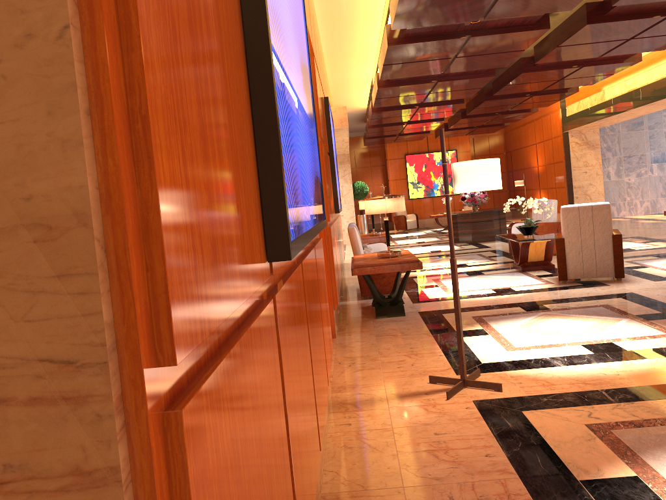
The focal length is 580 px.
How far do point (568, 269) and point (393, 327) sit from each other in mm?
2748

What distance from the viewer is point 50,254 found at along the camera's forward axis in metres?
0.57

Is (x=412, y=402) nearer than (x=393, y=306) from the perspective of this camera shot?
Yes

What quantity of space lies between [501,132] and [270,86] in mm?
24312

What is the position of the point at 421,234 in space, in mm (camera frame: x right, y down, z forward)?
(2890, 232, 18761)

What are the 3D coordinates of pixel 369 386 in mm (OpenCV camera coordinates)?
(245, 1080, 3905)

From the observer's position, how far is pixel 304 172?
6.94 ft

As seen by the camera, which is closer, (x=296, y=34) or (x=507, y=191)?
(x=296, y=34)

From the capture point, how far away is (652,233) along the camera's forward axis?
1198 centimetres

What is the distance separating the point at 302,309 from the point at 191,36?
1365 mm

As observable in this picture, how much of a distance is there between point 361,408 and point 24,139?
10.5ft

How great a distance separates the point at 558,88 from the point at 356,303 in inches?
320

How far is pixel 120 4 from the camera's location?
0.62 m

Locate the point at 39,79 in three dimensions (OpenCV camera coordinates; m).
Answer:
(-0.29, -0.15, 0.57)

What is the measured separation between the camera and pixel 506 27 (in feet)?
25.1

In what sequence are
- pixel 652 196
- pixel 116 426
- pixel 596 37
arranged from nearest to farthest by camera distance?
pixel 116 426
pixel 596 37
pixel 652 196

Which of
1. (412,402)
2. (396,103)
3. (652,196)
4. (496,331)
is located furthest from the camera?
(652,196)

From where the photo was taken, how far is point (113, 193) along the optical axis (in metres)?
0.59

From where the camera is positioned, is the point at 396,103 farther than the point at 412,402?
Yes

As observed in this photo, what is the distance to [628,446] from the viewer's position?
8.76ft

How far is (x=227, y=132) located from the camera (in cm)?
104

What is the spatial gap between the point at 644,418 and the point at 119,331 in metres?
3.11

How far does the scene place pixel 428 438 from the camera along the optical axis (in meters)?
2.98
